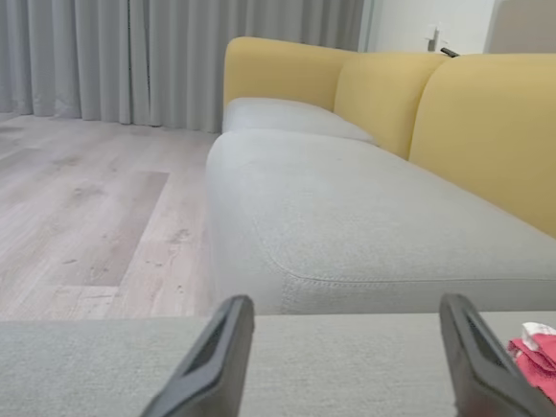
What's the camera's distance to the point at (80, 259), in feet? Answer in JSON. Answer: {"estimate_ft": 4.4}
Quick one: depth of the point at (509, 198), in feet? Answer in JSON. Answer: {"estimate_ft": 3.3}
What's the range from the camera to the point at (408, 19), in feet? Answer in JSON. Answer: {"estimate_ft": 8.5}
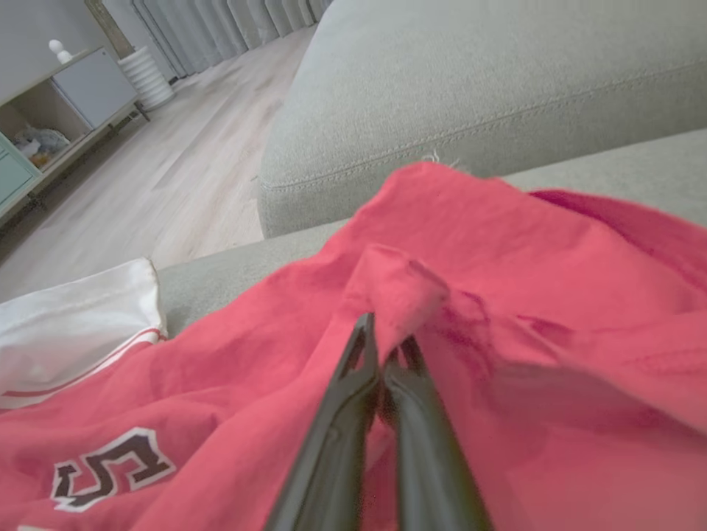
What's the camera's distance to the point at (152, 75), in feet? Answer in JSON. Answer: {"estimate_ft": 9.0}
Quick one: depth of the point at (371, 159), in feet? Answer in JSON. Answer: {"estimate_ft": 1.2}
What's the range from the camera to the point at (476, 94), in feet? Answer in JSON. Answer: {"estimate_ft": 1.1}
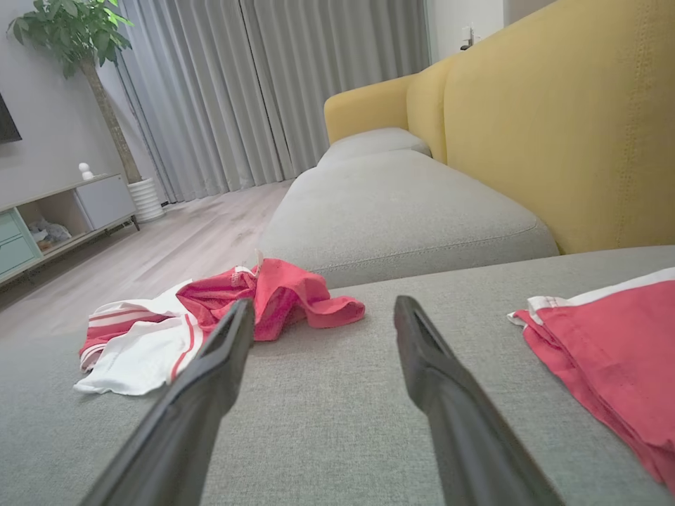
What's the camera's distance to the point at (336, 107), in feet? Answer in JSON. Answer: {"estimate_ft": 8.9}
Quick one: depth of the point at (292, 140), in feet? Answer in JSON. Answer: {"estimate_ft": 11.8}
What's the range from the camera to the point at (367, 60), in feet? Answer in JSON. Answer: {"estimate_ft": 10.8}
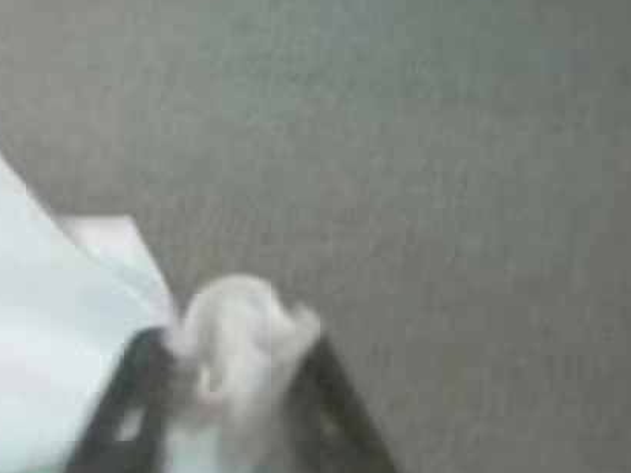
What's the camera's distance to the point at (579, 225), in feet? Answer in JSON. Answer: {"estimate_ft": 0.7}
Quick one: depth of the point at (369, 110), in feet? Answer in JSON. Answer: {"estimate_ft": 0.8}
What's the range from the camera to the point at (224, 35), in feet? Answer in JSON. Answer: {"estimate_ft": 0.9}
